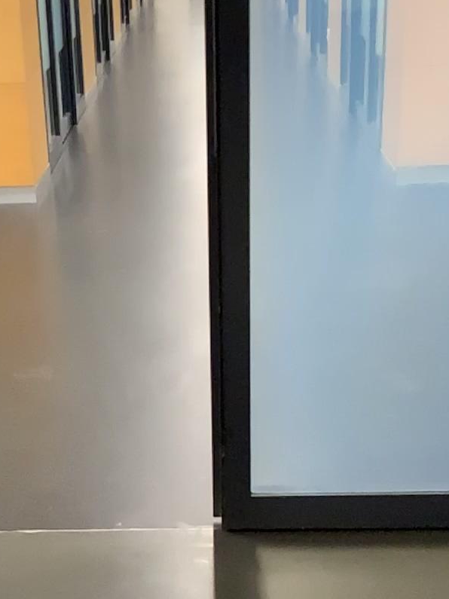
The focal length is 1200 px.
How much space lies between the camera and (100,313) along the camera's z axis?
4.36 m

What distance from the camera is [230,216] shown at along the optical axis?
256cm

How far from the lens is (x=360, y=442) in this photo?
9.02ft

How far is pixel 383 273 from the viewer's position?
2613 millimetres

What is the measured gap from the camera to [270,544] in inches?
108

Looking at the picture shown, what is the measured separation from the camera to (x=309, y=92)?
249cm

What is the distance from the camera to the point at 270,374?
2652 millimetres

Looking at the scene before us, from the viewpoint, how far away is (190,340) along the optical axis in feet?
13.3
